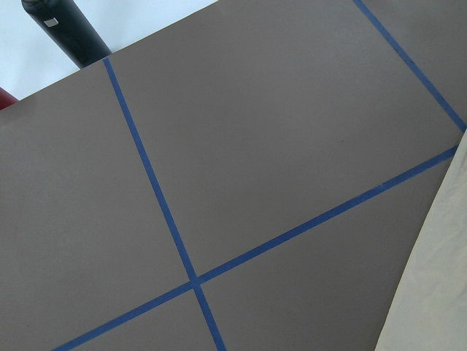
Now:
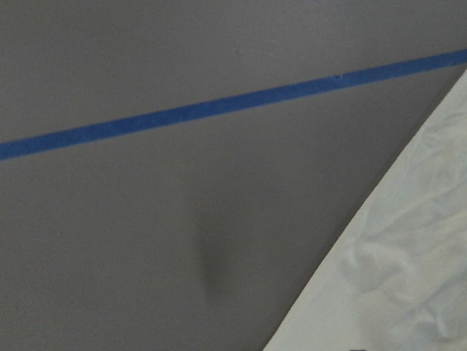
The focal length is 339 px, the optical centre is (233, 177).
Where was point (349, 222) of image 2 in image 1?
[408, 258]
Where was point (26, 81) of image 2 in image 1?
[235, 225]
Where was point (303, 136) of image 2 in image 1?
[371, 219]
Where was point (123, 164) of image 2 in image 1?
[287, 253]
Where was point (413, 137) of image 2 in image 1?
[431, 204]
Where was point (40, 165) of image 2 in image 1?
[252, 262]
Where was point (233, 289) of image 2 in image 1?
[357, 304]
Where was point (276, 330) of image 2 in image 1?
[384, 321]
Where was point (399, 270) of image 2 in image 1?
[443, 278]
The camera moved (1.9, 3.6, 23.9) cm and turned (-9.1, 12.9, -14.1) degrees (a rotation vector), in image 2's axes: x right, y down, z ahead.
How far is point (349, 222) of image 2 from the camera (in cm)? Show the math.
Match in image 1: (408, 258)
Lens distortion: small
With the camera's turn undone = (408, 258) rotated by (9.1, -12.9, 14.1) degrees = (301, 226)
Parallax in x = 301 - 349 = -48 px
Pixels from centre = 301 - 233 = 68 px
Depth = (focal length * move right - pixels from centre * move ahead) / parallax = (339 * 1.9 - 68 * 23.9) / (-48) = (644.1 - 1625.2) / (-48) = -981.1 / (-48) = 20.4 cm
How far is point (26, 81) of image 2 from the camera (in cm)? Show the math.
Match in image 1: (235, 225)
Lens distortion: small
With the camera's turn undone = (235, 225) rotated by (9.1, -12.9, 14.1) degrees = (153, 161)
Parallax in x = 153 - 26 = 127 px
Pixels from centre = 153 - 233 = -80 px
Depth = (focal length * move right - pixels from centre * move ahead) / parallax = (339 * 1.9 - (-80) * 23.9) / 127 = (644.1 - (-1912)) / 127 = 2556.1 / 127 = 20.1 cm
